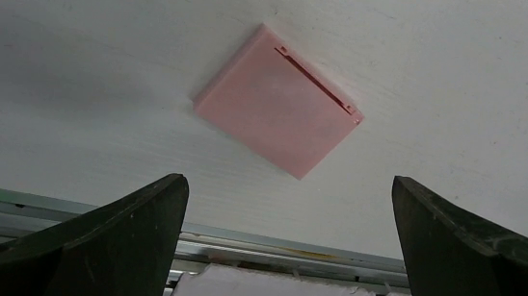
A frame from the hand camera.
What's the grasp width for the pink square at (273, 101) in cm? Use a full sentence.

Measured across, the pink square at (273, 101) comes to 5.1 centimetres.

The pink square at (273, 101) is how far from the camera in cm? Use a full sentence.

The distance from the camera to the pink square at (273, 101) comes out to 18.4 centimetres.

